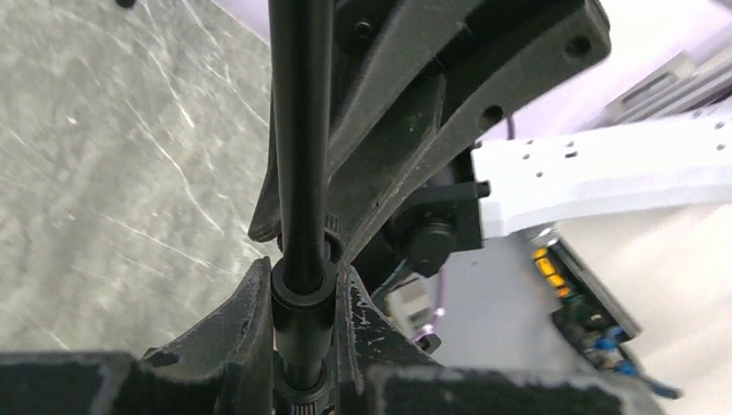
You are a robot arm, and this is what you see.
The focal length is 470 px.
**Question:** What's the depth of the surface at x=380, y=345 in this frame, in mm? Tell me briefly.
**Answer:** The surface at x=380, y=345 lies at roughly 82 millimeters from the camera.

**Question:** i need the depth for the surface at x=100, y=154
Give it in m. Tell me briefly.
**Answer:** Measured from the camera, the surface at x=100, y=154 is 0.325 meters away.

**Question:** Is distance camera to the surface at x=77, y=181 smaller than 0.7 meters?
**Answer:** Yes

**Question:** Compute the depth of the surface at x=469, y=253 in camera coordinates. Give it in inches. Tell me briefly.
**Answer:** The range from the camera to the surface at x=469, y=253 is 24.5 inches.

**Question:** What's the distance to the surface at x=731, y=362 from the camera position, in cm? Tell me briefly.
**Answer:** Looking through the camera, the surface at x=731, y=362 is about 145.0 centimeters away.

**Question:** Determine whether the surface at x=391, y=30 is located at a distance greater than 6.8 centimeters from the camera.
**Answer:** Yes

